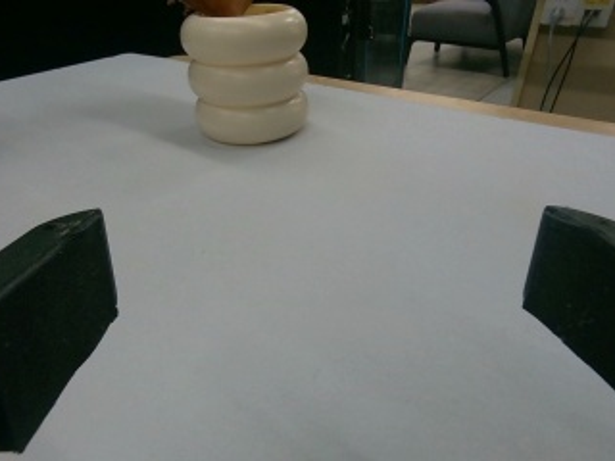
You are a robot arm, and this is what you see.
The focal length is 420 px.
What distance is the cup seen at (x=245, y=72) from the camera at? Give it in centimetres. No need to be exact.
Somewhere near 32 cm.
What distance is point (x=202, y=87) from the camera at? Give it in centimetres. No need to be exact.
Somewhere near 34 cm.
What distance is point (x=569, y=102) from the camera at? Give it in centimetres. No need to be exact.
Somewhere near 134 cm.
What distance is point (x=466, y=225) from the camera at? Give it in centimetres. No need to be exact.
Somewhere near 25 cm.
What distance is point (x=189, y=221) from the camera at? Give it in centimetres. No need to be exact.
Somewhere near 26 cm.
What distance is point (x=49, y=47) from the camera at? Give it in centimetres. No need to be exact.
Somewhere near 81 cm.
